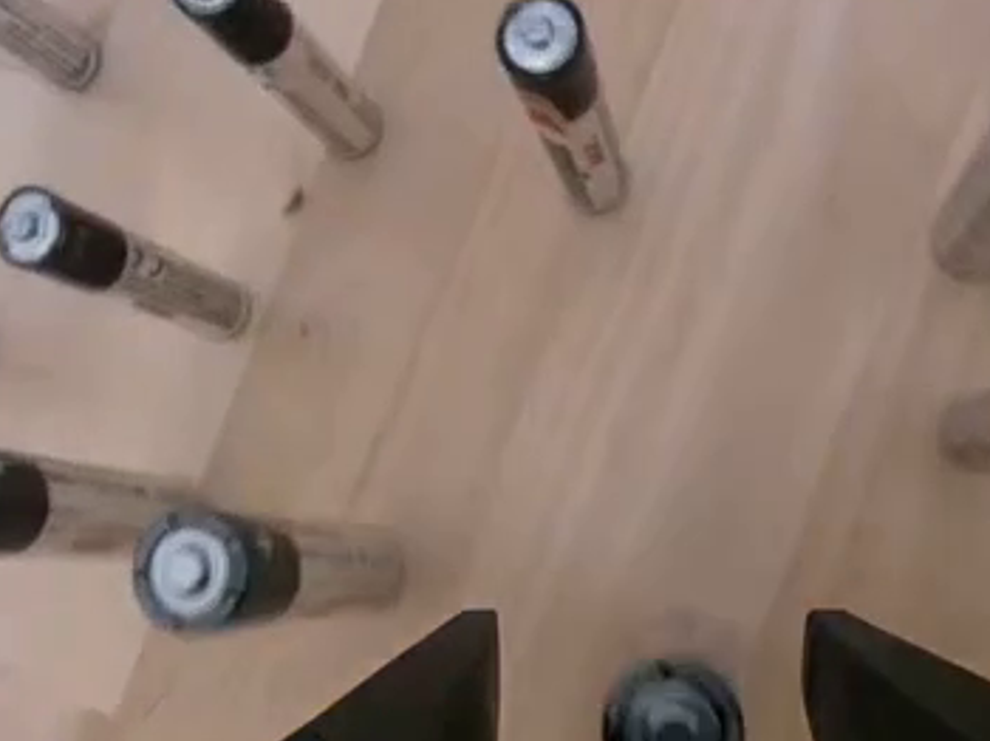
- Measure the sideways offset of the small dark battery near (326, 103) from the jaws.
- 4.8 centimeters to the left
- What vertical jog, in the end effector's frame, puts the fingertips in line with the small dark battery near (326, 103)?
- 6.4 centimeters up
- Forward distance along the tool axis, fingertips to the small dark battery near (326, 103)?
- 4.9 centimeters
